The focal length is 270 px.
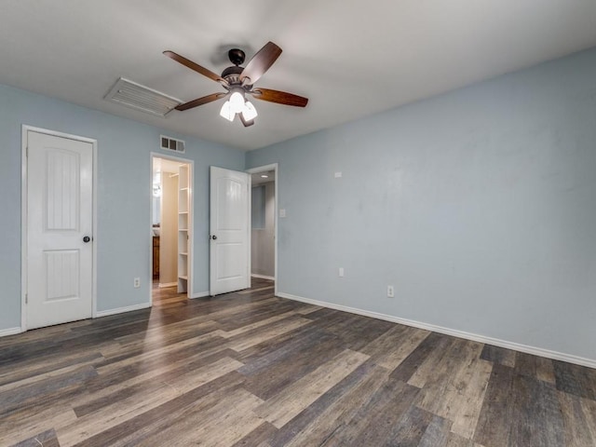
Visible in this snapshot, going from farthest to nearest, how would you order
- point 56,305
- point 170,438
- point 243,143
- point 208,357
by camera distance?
1. point 243,143
2. point 56,305
3. point 208,357
4. point 170,438

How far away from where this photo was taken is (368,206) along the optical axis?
11.7ft

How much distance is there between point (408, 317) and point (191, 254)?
334 cm

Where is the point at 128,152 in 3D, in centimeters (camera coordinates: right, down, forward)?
(-232, -97, 373)

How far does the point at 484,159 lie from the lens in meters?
2.73

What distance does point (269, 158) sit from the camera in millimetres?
4812

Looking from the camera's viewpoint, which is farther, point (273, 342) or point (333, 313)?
point (333, 313)

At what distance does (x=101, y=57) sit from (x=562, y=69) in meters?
4.02

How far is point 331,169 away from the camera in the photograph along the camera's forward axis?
3.97m

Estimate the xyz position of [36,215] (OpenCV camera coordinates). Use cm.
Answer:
(-294, -9, 307)

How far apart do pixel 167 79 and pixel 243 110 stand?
1018 millimetres

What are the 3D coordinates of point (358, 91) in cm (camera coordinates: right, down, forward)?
(65, -143, 296)

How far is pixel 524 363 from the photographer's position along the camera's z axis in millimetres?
2268

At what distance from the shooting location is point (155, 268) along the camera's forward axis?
6.40 metres

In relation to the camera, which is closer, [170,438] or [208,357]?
[170,438]

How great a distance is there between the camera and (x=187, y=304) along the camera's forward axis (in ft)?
13.4

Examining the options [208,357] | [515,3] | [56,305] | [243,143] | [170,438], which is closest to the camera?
[170,438]

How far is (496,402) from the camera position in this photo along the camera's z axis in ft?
5.79

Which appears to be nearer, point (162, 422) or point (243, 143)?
point (162, 422)

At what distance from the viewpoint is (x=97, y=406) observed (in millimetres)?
1694

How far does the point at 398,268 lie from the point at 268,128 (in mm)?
2655

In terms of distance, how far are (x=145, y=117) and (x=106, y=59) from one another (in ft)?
4.29

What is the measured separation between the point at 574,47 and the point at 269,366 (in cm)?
362
